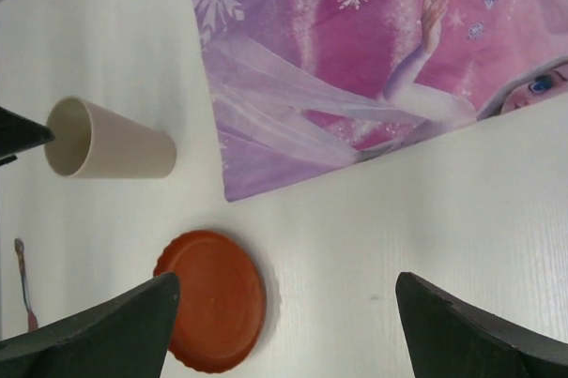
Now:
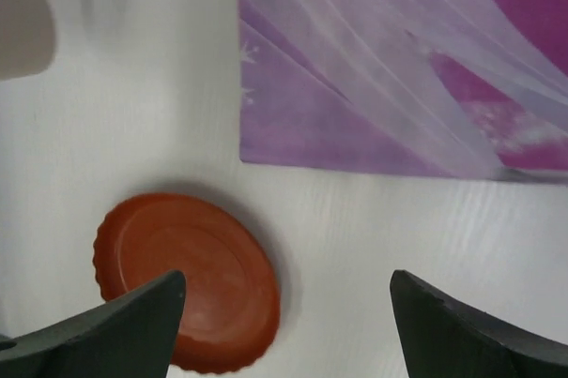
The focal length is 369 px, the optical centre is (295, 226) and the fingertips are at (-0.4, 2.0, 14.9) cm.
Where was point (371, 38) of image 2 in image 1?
[274, 115]
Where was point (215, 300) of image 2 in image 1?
[229, 311]
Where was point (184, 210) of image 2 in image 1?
[203, 245]
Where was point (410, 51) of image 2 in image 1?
[292, 113]
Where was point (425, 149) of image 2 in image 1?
[317, 158]
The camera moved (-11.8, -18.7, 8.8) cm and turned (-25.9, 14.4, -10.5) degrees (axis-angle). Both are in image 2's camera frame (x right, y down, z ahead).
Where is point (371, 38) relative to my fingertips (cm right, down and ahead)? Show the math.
In image 1: (274, 115)
Lens distortion: small
Corrected for the turn = (274, 115) rotated by (25.9, -14.4, 10.5) degrees = (202, -140)
Shift in y = -140 - 38 = -178 px
Pixels from centre = -140 - 226 = -366 px
Depth = (focal length * move down - pixels from centre * move ahead) / shift = (369 * (-18.7) - (-366) * 8.8) / (-178) = (-6900.3 - (-3220.8)) / (-178) = -3679.5 / (-178) = 20.7 cm
Right of the camera = (x - centre x) * depth / focal length = (371 - 295) * 20.7 / 369 = 4.3 cm
Down from the camera = (y - centre y) * depth / focal length = (38 - 226) * 20.7 / 369 = -10.5 cm
Offset = (right, down, depth) - fingertips = (4.3, -10.5, 20.7) - (-0.4, 2.0, 14.9) = (4.7, -12.5, 5.8) cm
If I closed now, would that point be between the fingertips? no
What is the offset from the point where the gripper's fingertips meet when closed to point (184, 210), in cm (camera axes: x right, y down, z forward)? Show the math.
In image 1: (203, 245)
Lens distortion: small
Corrected for the turn = (203, 245) rotated by (25.9, -14.4, 10.5) degrees = (94, 30)
Shift in y = 30 - 210 = -180 px
Pixels from centre = 30 - 226 = -196 px
Depth = (focal length * move down - pixels from centre * move ahead) / shift = (369 * (-18.7) - (-196) * 8.8) / (-180) = (-6900.3 - (-1724.8)) / (-180) = -5175.5 / (-180) = 28.8 cm
Right of the camera = (x - centre x) * depth / focal length = (184 - 295) * 28.8 / 369 = -8.7 cm
Down from the camera = (y - centre y) * depth / focal length = (210 - 226) * 28.8 / 369 = -1.2 cm
Offset = (right, down, depth) - fingertips = (-8.7, -1.2, 28.8) - (-0.4, 2.0, 14.9) = (-8.3, -3.2, 13.9) cm
If I closed now, would that point be between the fingertips? no
